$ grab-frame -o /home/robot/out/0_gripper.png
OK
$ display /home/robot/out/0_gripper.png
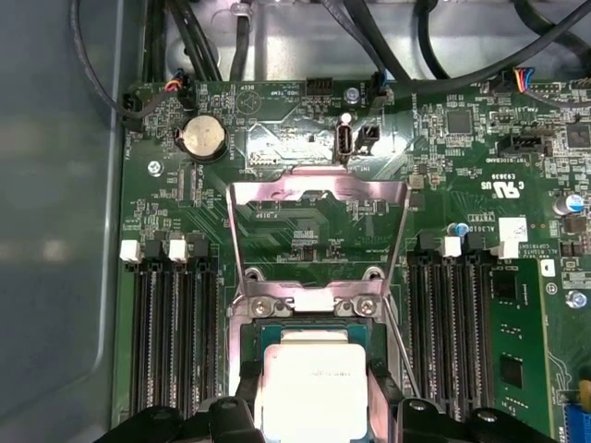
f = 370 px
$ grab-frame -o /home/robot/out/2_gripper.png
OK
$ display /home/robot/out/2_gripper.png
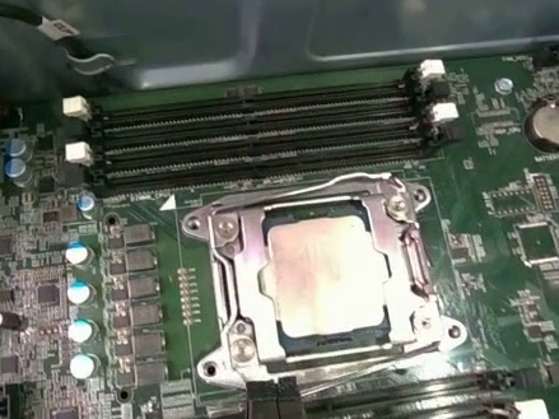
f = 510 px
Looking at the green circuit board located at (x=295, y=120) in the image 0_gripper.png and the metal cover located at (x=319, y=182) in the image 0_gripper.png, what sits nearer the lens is the metal cover.
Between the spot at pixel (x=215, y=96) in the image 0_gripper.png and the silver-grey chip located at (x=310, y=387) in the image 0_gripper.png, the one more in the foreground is the silver-grey chip located at (x=310, y=387) in the image 0_gripper.png.
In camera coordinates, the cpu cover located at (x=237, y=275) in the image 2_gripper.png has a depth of 8 in.
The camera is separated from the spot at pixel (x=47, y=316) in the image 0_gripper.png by 5 in.
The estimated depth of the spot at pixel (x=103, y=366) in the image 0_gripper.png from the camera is 6 in.
